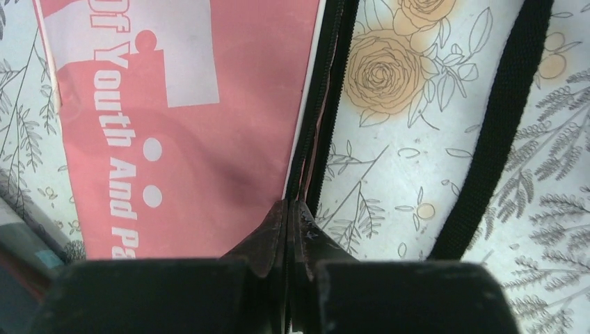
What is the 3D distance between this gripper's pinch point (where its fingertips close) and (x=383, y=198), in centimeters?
5.2

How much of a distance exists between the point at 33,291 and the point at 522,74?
28.7 cm

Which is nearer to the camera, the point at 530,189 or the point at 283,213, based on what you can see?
the point at 283,213

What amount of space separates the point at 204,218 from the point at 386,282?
0.15 meters

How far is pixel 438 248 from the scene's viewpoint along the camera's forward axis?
163 mm

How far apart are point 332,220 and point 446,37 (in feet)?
0.36

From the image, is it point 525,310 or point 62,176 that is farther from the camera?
point 62,176

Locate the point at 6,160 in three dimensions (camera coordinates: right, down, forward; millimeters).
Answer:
(-200, -7, 204)

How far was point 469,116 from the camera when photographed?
0.15 m

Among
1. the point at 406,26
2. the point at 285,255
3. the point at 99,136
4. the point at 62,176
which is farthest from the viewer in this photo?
the point at 62,176

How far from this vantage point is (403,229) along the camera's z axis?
165mm

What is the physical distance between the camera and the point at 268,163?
16.0 cm

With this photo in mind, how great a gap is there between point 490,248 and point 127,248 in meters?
0.21

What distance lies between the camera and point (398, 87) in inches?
5.97

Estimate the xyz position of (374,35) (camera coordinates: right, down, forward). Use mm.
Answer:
(39, -67, 149)

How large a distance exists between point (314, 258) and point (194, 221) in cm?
11.3

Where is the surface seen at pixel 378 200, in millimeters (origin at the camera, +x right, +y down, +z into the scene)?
(45, 16, 164)

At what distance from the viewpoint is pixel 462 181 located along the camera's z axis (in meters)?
0.15

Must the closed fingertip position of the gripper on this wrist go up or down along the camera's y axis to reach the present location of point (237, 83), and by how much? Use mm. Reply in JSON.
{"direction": "up", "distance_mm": 64}

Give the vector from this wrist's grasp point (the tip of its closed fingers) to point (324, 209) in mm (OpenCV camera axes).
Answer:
(18, 4, 21)

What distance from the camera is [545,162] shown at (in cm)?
14.6

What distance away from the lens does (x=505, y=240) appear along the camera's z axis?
0.16m

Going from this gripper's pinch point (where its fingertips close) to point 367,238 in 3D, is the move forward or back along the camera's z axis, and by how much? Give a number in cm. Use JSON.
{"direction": "forward", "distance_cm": 2.0}

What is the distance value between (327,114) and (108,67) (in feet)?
0.40

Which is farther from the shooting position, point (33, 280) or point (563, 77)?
point (33, 280)

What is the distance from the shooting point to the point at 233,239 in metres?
0.17

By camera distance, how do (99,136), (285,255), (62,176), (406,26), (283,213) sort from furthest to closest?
(62,176), (99,136), (406,26), (283,213), (285,255)
